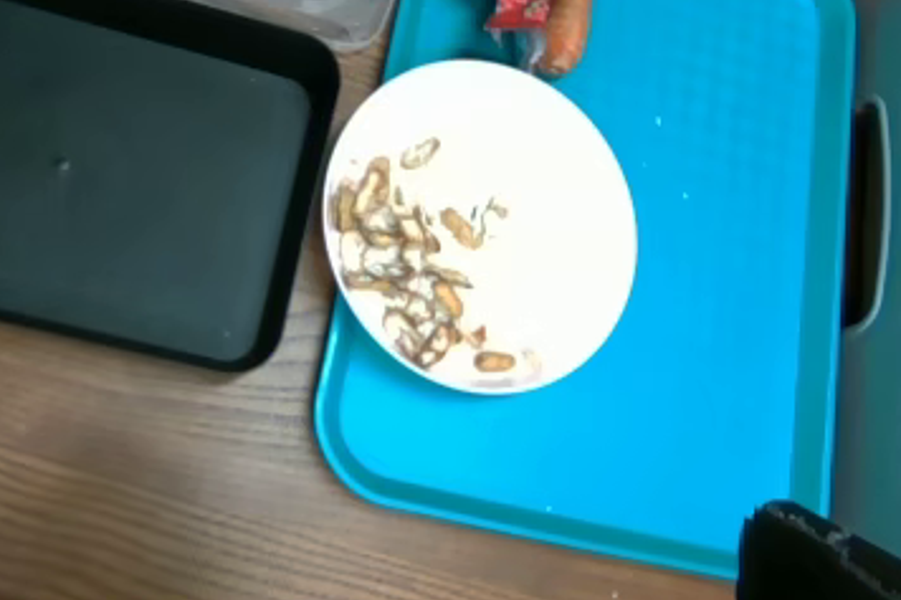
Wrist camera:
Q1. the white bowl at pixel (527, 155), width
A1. The white bowl at pixel (527, 155): about 18.6 cm.

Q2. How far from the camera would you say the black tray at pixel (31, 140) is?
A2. Roughly 44.1 cm.

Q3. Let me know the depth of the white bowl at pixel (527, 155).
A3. The depth is 47.6 cm.

